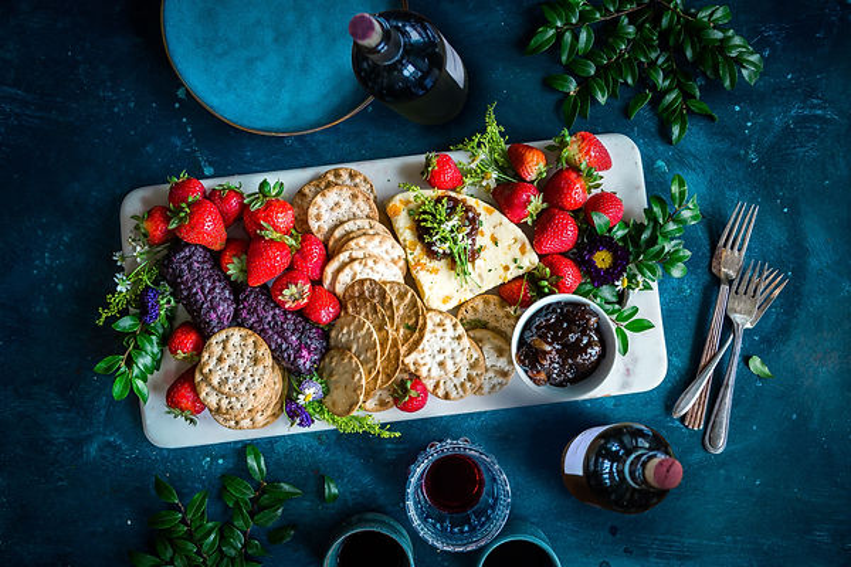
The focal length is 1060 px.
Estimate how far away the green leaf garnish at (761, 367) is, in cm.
89.6
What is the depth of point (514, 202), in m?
0.860
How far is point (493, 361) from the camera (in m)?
0.877
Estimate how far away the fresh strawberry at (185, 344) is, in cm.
86.8
